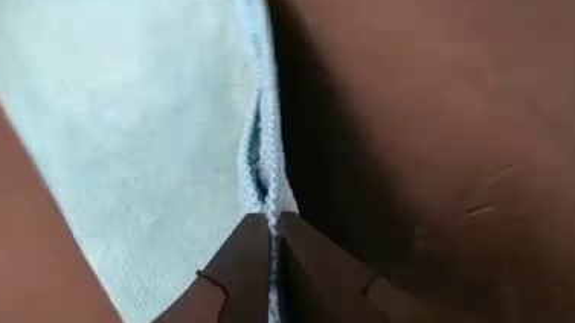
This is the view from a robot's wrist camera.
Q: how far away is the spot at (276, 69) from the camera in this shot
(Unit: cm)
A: 19.9 cm
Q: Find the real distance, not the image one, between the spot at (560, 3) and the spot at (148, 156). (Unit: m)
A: 0.163 m
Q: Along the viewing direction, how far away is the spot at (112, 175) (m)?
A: 0.222 m
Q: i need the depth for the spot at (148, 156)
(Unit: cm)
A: 21.5 cm
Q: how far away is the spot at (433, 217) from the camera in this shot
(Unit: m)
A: 0.174 m
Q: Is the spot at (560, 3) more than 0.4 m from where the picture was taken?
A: no
